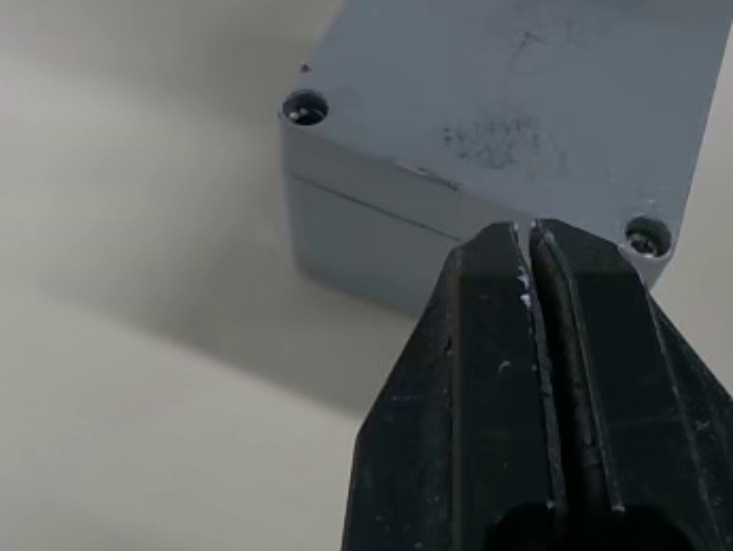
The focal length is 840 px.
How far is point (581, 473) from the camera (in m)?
0.061
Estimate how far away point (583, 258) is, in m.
0.080
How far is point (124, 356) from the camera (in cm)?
18.0
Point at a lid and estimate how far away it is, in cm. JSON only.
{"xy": [510, 69], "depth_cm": 16.2}
